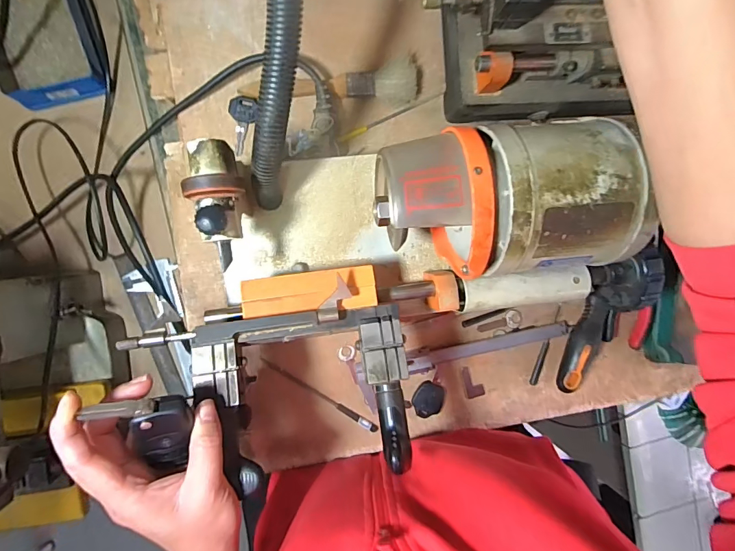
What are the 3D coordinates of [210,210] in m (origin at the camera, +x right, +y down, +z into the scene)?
(-0.098, -0.040, 0.260)

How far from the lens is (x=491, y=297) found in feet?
1.068

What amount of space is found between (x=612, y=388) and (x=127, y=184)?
621mm

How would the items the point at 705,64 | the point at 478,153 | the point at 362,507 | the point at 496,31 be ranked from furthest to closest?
1. the point at 496,31
2. the point at 362,507
3. the point at 478,153
4. the point at 705,64

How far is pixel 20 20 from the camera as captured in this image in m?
0.467

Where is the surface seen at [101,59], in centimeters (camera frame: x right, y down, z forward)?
(-31.1, -25.2, 48.6)

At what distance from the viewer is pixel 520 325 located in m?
0.444

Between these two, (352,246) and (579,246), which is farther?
(352,246)

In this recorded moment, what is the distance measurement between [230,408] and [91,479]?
0.274 feet

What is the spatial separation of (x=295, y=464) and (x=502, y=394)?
227 mm

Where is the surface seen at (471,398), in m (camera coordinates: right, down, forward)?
(0.110, 0.131, 0.443)

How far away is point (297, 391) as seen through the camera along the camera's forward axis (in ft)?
1.376

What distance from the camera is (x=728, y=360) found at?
0.204 metres

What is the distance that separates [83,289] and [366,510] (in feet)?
1.379

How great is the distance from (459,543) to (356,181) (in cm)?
27.5

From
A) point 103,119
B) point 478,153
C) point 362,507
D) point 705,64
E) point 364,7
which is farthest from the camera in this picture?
point 103,119

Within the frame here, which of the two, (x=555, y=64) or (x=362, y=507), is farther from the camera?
(x=555, y=64)

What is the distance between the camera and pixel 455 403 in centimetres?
43.9

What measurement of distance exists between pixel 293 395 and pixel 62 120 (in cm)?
42.4

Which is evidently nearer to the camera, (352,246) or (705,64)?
(705,64)

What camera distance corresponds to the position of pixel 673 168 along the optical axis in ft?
0.644

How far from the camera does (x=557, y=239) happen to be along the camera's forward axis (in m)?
0.267

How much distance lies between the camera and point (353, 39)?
0.407m
